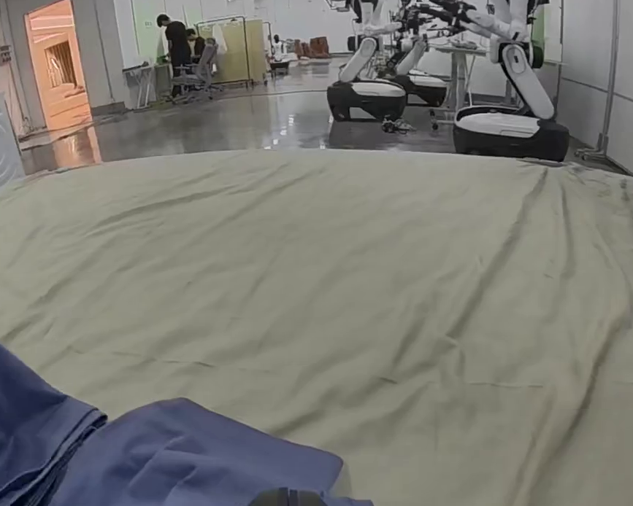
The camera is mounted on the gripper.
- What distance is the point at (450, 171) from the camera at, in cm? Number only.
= 85.1
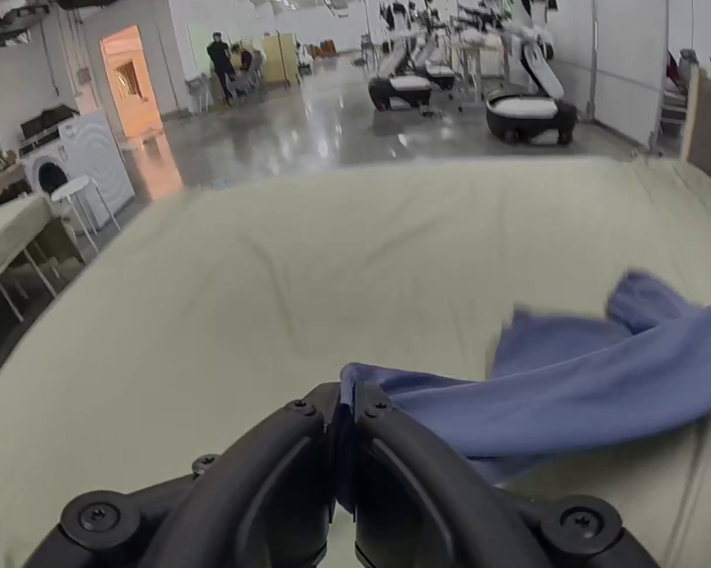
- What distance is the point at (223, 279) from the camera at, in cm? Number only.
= 58.9
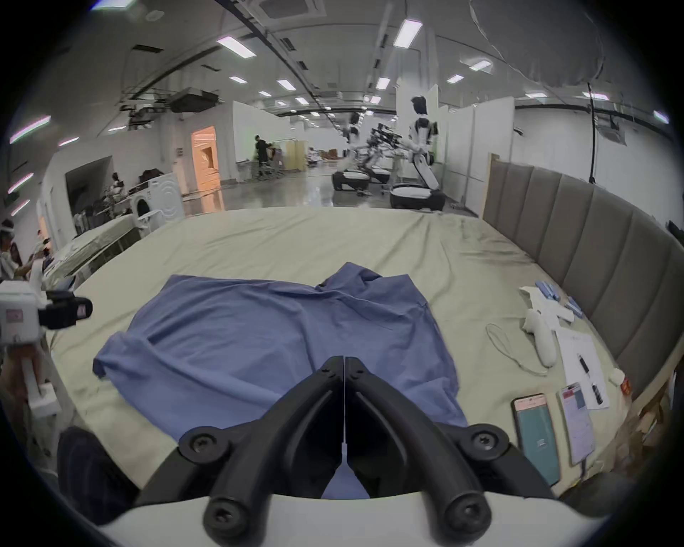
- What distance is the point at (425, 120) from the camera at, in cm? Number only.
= 173.7
